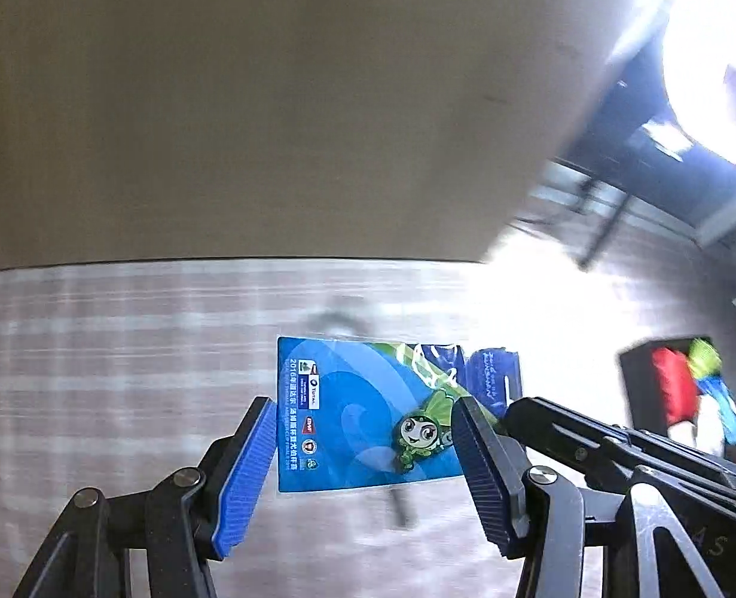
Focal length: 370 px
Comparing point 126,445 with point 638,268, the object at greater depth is point 638,268.
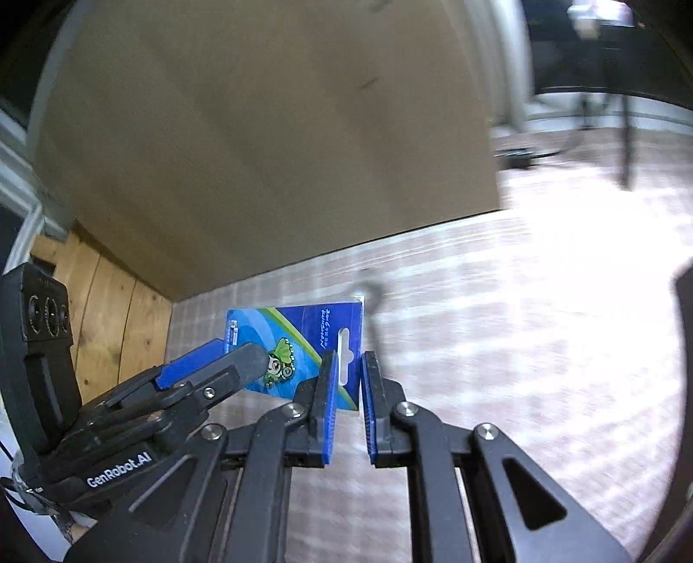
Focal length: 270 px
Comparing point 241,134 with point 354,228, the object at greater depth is point 354,228.
